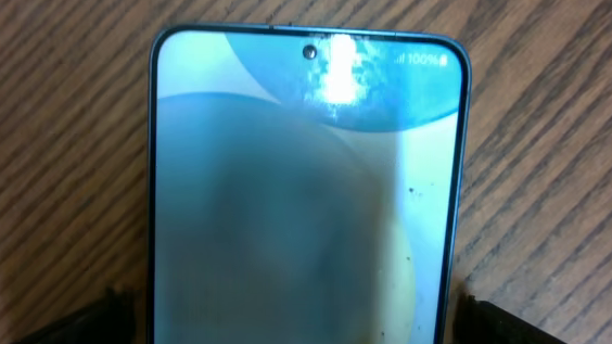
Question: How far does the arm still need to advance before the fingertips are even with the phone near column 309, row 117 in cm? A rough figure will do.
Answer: 1

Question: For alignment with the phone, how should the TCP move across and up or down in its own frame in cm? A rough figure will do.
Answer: right: 0, up: 5

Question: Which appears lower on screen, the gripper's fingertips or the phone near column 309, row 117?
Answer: the gripper's fingertips

